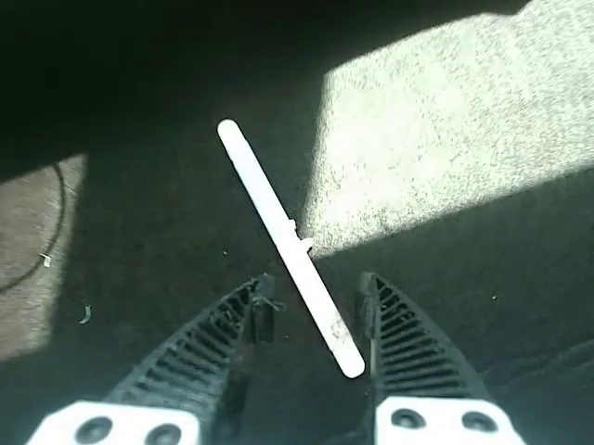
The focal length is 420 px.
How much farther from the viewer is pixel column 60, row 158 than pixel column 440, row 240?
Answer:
41 mm
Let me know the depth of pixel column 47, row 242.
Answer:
261 mm
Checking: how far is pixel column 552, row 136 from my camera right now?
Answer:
236 mm
